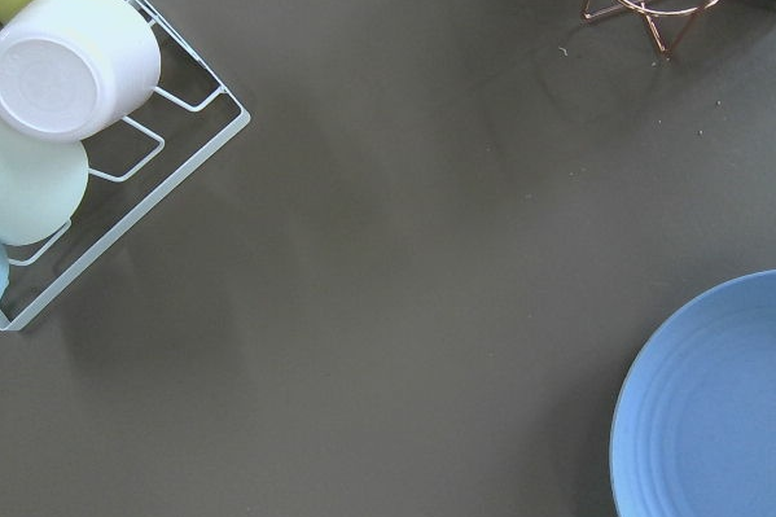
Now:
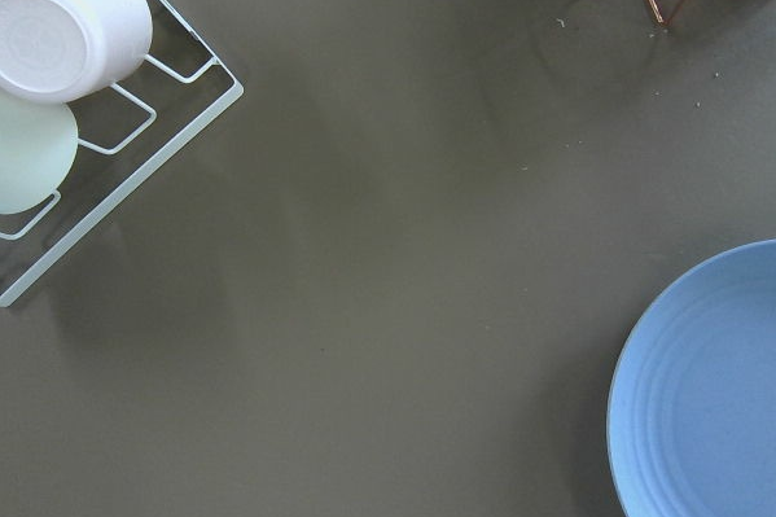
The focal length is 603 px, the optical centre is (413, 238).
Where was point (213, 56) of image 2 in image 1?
[220, 85]
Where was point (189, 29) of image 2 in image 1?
[197, 58]
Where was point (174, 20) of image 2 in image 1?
[182, 50]
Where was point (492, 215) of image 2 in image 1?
[496, 243]
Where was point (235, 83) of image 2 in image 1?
[242, 111]
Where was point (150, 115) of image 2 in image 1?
[159, 144]
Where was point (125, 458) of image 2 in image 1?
[134, 482]
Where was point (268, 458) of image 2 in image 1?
[275, 483]
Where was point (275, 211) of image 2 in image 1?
[281, 238]
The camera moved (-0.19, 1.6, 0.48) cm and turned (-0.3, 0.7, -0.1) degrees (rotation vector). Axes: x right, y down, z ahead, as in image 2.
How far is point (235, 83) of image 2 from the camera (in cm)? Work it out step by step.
Match in image 1: (242, 111)
Lens distortion: small
Without the rotation = (242, 111) rotated by (0.3, -0.7, 0.1) degrees = (234, 107)
Parallax in y = 107 - 83 = 24 px
Pixels from centre = 107 - 238 = -131 px
Depth = (focal length × move down - pixels from centre × move ahead) / parallax = (603 × 1.6 - (-131) × 0.48) / 24 = (964.8 - (-62.88)) / 24 = 1027.68 / 24 = 42.8 cm
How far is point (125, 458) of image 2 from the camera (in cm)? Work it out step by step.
Match in image 1: (134, 482)
Lens distortion: small
Without the rotation = (134, 482) rotated by (0.3, -0.7, 0.1) degrees = (125, 479)
Parallax in y = 479 - 458 = 21 px
Pixels from centre = 479 - 238 = 241 px
Depth = (focal length × move down - pixels from centre × move ahead) / parallax = (603 × 1.6 - 241 × 0.48) / 21 = (964.8 - 115.68) / 21 = 849.12 / 21 = 40.4 cm
